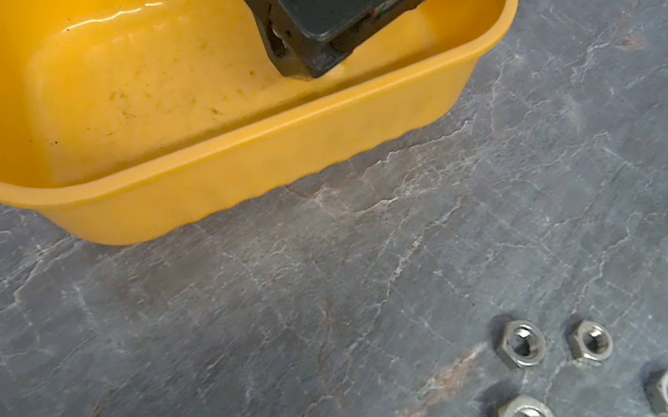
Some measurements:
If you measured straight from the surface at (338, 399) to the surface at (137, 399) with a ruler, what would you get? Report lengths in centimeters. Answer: Straight line: 8.3 cm.
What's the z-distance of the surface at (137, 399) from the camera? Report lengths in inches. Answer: Maybe 7.4 in.
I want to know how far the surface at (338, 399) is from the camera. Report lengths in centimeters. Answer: Estimated at 19.1 cm.
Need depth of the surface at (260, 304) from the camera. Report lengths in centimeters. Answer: That's 20.8 cm.
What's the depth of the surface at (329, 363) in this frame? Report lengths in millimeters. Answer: It's 197 mm away.
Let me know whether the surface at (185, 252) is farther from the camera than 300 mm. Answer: no
